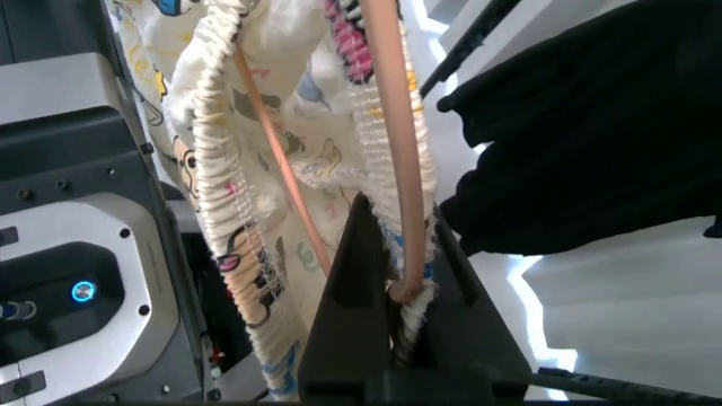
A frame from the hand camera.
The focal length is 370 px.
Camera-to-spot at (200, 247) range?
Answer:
0.796 meters.
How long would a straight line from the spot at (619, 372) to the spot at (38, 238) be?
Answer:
1.419 meters.
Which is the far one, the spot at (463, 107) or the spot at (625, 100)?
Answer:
The spot at (463, 107).
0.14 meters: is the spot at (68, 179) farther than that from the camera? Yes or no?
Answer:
Yes.
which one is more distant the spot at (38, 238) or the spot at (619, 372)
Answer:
The spot at (619, 372).
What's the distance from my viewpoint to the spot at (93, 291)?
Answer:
0.272 meters.
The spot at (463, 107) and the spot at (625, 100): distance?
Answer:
0.208 meters.
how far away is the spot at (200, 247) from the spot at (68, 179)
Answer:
0.529 meters.
